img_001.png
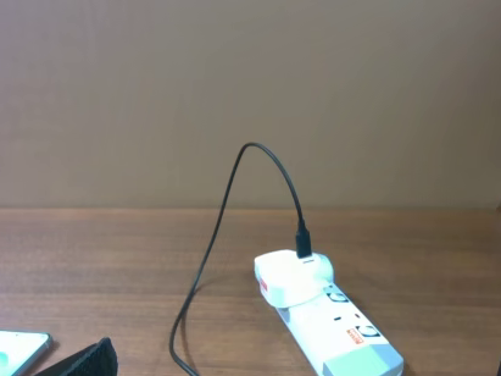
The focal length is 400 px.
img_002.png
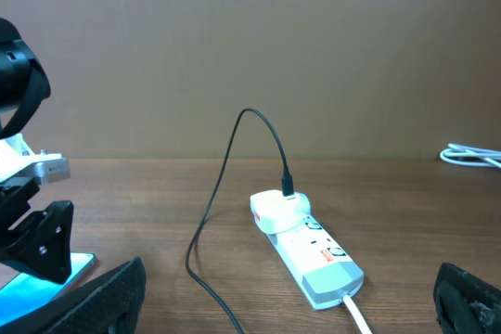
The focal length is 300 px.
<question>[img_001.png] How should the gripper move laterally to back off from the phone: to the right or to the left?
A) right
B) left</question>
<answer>A</answer>
